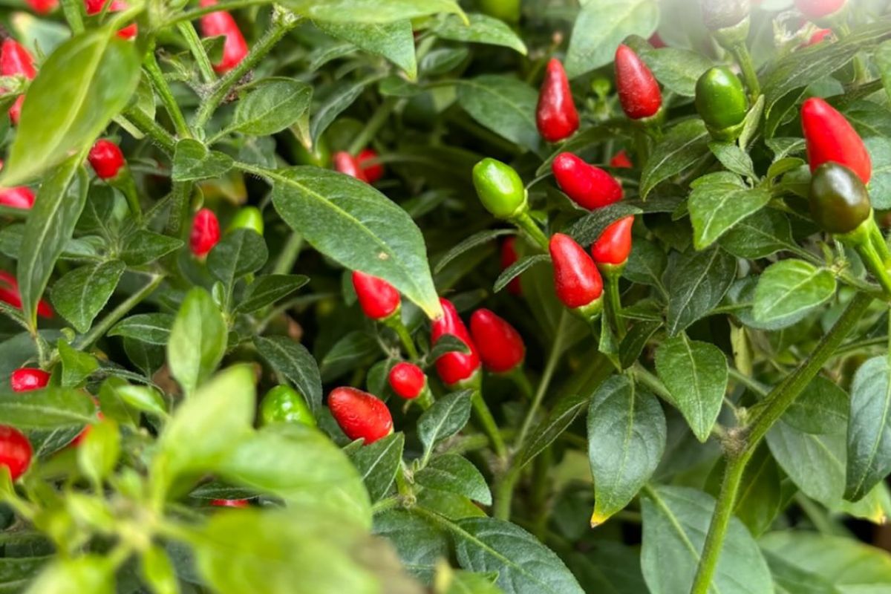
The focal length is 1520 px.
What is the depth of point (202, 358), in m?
0.353
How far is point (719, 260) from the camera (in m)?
0.423
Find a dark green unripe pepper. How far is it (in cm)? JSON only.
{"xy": [722, 102], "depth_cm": 41.0}
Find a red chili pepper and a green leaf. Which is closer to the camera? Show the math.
Red chili pepper: pixel (454, 360), depth ≈ 47.6 cm
Green leaf: pixel (50, 230), depth ≈ 36.6 cm
Comparison: 36.6 < 47.6
Closer to the camera: green leaf
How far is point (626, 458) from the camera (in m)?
0.430
